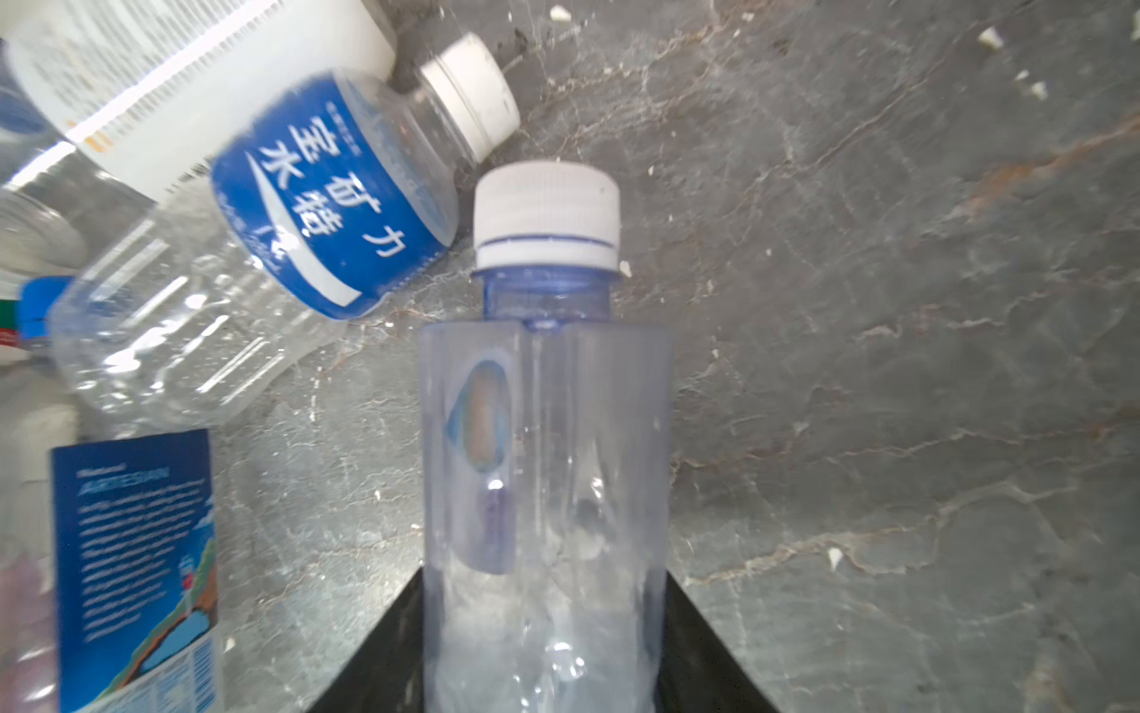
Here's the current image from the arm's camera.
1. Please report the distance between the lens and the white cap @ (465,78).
124 mm.
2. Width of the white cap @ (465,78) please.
21 mm.
